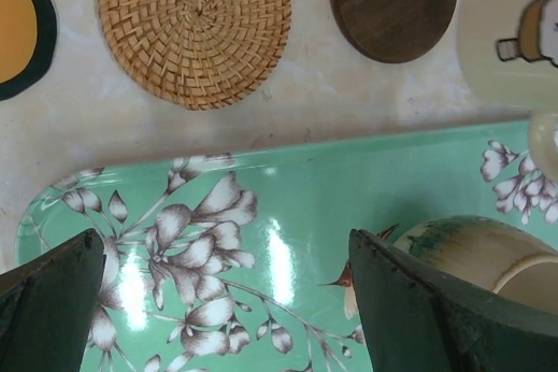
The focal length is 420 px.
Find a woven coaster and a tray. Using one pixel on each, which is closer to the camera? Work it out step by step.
Woven coaster: pixel (195, 12), depth: about 22.9 cm
Tray: pixel (224, 342), depth: about 26.7 cm
Compare the depths: 22.9 < 26.7
Closer to the camera: woven coaster
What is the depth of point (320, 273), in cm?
27.8
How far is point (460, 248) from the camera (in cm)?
22.5
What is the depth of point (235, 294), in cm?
26.3
